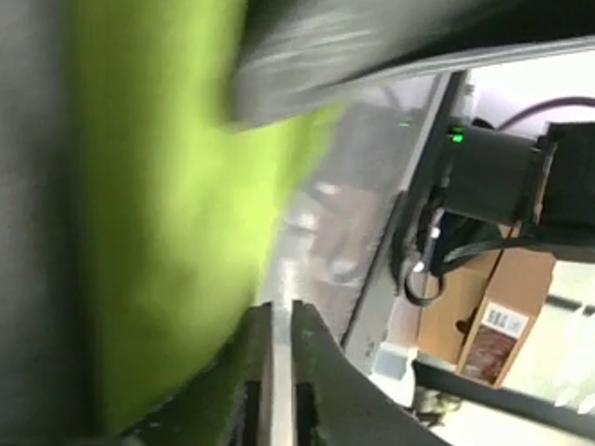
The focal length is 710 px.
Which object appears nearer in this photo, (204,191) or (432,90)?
(204,191)

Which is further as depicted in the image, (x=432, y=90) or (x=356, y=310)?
(x=432, y=90)

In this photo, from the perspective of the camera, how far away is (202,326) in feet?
0.34

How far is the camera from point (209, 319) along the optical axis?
107mm

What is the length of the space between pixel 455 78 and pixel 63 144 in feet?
1.49

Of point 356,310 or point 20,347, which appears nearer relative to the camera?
point 20,347

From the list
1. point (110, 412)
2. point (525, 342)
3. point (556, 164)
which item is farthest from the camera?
point (525, 342)

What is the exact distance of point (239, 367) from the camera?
0.11 m

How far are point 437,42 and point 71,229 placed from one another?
2.48 inches

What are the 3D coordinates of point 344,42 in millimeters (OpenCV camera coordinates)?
(6, -25, 98)

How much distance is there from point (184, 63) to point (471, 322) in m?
0.81

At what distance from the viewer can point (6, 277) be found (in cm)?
8.1

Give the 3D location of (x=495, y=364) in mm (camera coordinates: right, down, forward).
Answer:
(244, 175, 871)

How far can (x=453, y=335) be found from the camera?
2.918 feet

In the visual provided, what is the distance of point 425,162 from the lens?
0.46 m

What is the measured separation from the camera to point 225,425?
0.08 metres

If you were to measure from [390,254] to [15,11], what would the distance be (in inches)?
14.71

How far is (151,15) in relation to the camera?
0.245 feet

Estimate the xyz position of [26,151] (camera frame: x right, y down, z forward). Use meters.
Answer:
(-0.031, -0.008, 0.079)

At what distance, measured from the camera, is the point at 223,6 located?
8.5 centimetres

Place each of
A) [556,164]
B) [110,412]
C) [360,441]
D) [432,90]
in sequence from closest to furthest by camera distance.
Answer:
[360,441] → [110,412] → [432,90] → [556,164]

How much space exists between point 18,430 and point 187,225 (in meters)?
0.04

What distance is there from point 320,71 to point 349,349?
0.29 metres
